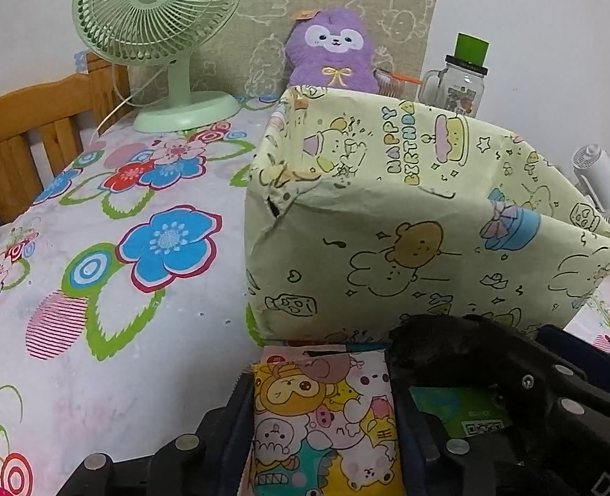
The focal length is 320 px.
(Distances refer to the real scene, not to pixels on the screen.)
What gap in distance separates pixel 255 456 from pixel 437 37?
0.68m

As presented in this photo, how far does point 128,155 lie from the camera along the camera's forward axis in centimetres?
35.3

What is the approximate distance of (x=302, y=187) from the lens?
0.10 m

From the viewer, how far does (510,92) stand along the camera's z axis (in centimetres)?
54.5

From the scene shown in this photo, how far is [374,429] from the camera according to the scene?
3.45 inches

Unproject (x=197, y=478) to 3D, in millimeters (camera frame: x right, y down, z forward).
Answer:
(-27, 54, 60)

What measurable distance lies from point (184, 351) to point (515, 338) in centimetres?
16.1

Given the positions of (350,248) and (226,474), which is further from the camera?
(350,248)

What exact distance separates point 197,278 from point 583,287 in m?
0.24

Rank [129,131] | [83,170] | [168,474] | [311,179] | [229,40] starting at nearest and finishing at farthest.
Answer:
[168,474]
[311,179]
[83,170]
[129,131]
[229,40]

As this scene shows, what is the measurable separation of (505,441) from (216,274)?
187 mm

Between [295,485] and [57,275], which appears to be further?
[57,275]

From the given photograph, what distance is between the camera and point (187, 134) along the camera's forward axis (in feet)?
1.32

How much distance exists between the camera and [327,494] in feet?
0.24

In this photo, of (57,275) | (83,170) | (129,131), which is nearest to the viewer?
(57,275)

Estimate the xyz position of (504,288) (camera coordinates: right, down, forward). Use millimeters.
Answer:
(94, 16, 130)

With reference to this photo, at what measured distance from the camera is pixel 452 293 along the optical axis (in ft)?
0.44

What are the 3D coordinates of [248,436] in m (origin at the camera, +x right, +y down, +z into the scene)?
(-0.018, 0.057, 0.085)

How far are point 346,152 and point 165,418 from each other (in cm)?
21.7

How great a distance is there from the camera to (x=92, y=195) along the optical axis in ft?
0.92

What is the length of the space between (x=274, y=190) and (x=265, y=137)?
4.2 cm

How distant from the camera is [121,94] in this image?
493 millimetres

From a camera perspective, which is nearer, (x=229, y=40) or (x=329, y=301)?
(x=329, y=301)
